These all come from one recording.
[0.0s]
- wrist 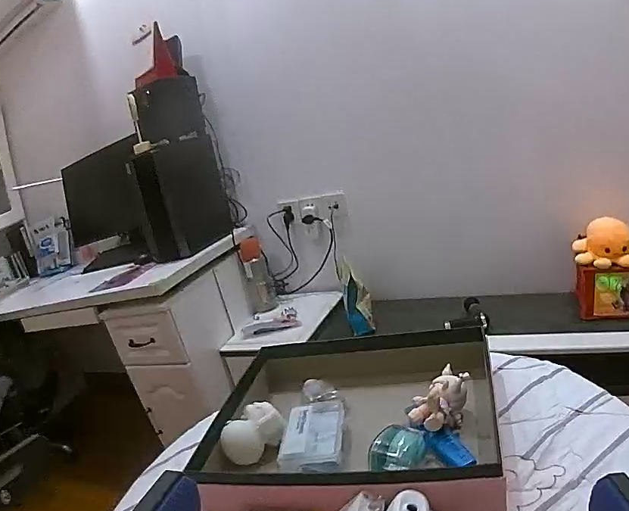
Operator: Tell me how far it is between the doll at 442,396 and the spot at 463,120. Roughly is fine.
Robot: About 4 feet
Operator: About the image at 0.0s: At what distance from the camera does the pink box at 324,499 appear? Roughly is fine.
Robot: About 1 foot
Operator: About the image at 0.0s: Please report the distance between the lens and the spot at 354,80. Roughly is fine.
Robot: About 5 feet
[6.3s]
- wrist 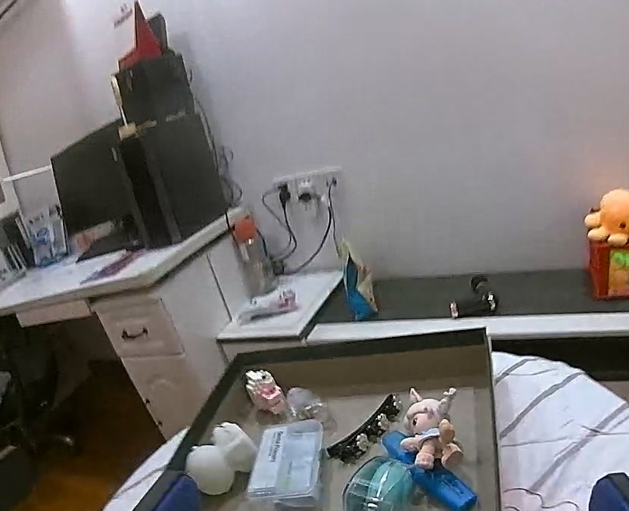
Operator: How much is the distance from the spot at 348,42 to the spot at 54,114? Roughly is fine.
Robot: About 5 feet
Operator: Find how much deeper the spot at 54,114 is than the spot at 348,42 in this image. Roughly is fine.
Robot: About 2 feet
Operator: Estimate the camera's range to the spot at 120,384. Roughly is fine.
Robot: About 7 feet
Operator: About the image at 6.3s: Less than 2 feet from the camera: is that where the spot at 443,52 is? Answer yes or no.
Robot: No
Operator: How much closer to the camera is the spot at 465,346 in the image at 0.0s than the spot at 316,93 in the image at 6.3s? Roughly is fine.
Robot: 3 feet
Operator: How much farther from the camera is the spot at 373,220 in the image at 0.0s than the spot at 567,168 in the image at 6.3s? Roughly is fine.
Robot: 1 foot
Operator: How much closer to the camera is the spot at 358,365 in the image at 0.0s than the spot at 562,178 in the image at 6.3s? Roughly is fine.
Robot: 2 feet
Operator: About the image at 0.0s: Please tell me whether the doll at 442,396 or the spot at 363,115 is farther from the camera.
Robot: The spot at 363,115
